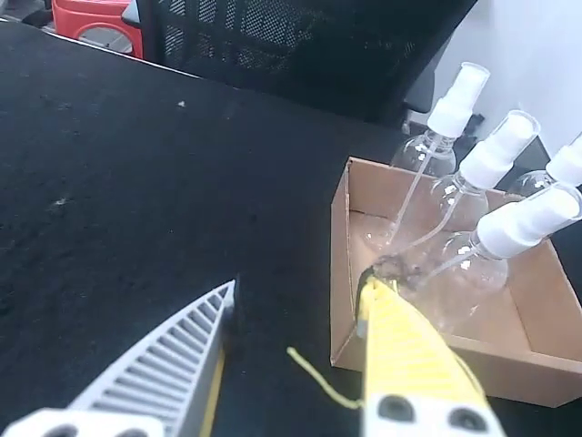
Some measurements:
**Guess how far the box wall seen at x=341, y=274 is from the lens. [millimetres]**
around 279 mm

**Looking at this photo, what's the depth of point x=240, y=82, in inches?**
around 26.7 in

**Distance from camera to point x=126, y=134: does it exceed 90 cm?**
no

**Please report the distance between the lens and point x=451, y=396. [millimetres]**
around 80 mm

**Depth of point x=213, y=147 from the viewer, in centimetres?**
around 39.3 cm

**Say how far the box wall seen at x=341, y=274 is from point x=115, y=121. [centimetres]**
around 25.7 cm

